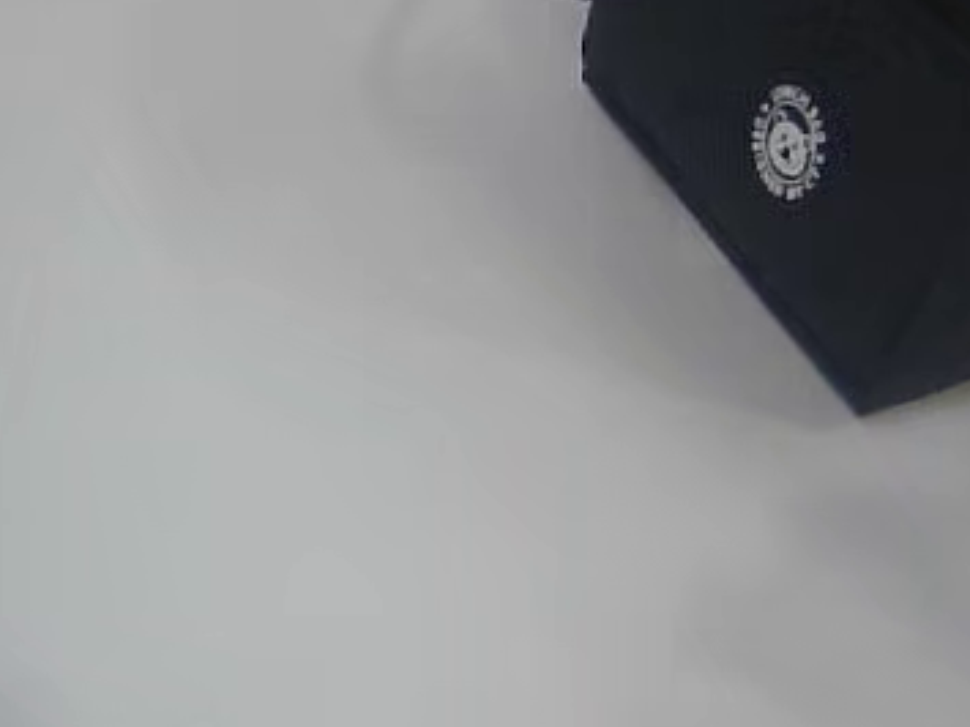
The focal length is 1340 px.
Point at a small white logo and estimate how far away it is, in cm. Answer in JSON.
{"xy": [785, 127], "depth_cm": 42.0}
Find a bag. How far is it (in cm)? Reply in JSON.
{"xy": [938, 127], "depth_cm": 36.2}
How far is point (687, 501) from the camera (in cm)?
42.5
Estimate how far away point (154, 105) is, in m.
0.58
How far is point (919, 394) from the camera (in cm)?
42.9
